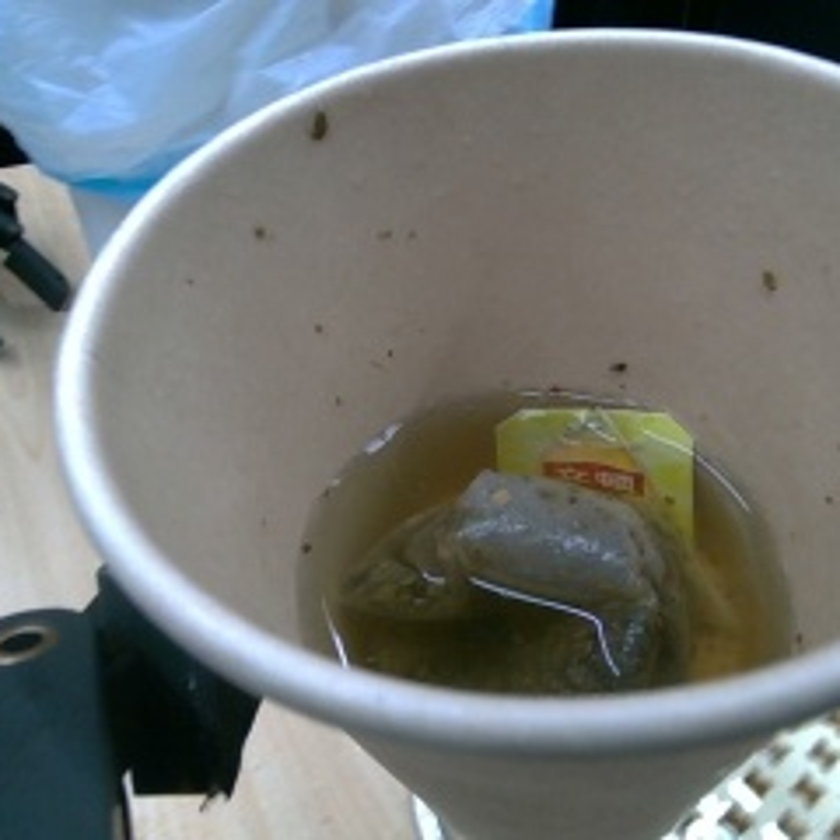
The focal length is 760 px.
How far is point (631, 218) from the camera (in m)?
0.104
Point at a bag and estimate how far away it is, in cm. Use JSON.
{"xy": [113, 78], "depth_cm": 25.9}
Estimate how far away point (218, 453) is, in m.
0.086
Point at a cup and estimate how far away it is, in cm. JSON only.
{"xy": [670, 218], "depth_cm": 10.0}
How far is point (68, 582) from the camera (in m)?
0.319
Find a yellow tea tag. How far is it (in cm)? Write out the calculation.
Pixel: (617, 449)
Opposite edges: (516, 417), (690, 482)
Apparent span = sqrt((690 - 516)^2 + (482 - 417)^2) = 186 px
Real span ≈ 3.2 cm
Distance = focal length * real span / apparent span = 760 * 3.2 / 186 = 13.1 cm
